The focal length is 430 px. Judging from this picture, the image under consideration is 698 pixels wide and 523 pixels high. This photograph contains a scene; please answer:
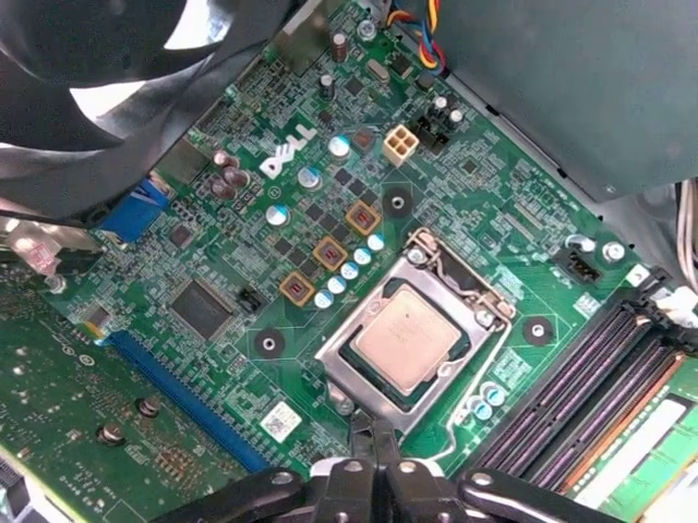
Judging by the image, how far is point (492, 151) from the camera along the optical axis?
174 millimetres

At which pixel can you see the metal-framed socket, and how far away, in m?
[413,338], 0.165 m

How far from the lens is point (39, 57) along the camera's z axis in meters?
0.070

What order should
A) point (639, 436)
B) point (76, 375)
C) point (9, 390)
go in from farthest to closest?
point (639, 436)
point (76, 375)
point (9, 390)

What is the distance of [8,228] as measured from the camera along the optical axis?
0.145m

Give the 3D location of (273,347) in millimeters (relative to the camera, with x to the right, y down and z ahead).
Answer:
(-30, 32, 171)

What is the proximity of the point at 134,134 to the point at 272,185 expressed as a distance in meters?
0.064

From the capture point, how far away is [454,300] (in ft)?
0.553

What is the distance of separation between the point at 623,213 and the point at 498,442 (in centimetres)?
11.1

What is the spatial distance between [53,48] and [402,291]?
0.415 feet

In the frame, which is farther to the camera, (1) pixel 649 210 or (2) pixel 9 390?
(1) pixel 649 210

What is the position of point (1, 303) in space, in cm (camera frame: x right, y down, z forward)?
(-10.9, 1.1, 13.4)

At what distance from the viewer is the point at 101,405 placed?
0.128m

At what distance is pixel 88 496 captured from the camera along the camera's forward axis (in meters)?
0.101

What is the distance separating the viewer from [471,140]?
0.570 ft

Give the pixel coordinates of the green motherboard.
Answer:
(195, 382)

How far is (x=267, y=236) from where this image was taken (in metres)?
0.172

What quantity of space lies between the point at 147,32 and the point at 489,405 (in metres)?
0.164

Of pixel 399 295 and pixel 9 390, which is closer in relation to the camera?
pixel 9 390
